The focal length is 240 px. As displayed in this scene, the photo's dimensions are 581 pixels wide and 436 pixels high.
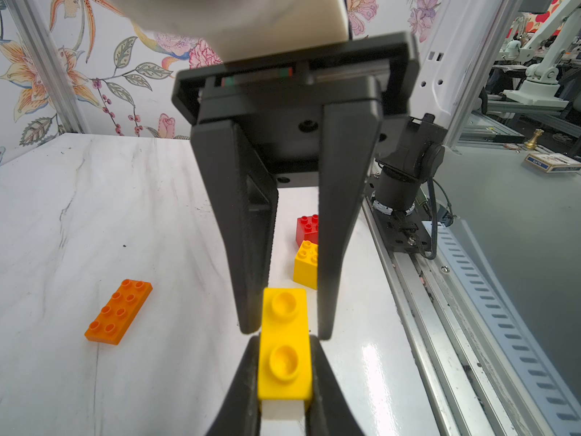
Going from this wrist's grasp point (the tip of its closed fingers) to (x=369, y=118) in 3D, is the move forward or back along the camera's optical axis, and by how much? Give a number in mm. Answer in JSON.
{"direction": "back", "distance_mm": 21}

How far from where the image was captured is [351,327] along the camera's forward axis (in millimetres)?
268

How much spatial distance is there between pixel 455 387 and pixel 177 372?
0.26 meters

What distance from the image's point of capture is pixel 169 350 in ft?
0.78

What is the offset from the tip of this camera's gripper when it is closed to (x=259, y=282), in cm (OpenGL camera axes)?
(-1.2, 2.1, -1.4)

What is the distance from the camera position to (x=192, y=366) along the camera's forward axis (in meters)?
0.23

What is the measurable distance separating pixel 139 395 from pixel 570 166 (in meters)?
0.87

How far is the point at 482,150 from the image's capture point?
0.66m

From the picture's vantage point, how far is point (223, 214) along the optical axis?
89mm

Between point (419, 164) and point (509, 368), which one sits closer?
point (509, 368)

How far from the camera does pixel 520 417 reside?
8.64 inches

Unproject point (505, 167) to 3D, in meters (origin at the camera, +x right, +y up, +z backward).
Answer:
(0.511, 0.114, -0.593)

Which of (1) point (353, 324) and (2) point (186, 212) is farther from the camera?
(2) point (186, 212)

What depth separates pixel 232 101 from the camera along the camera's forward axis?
0.284 feet

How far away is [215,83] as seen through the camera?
9.2 cm

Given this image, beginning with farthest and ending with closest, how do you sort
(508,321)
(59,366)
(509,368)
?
(508,321) → (509,368) → (59,366)

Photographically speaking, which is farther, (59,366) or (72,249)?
(72,249)

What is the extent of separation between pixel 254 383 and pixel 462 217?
0.47m

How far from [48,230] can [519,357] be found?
0.60 m

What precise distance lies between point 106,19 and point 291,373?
2.540 ft

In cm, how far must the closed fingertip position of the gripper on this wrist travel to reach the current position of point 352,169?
6.9

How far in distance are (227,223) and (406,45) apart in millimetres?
81

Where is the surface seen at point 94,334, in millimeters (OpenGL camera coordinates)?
(-190, -105, -234)

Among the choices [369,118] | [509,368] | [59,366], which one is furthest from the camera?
[509,368]

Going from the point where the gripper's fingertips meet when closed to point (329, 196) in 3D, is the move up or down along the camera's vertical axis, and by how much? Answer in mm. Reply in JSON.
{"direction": "up", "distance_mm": 55}

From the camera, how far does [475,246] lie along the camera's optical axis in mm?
377

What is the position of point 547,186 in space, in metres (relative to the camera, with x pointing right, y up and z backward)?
(0.543, 0.062, -0.529)
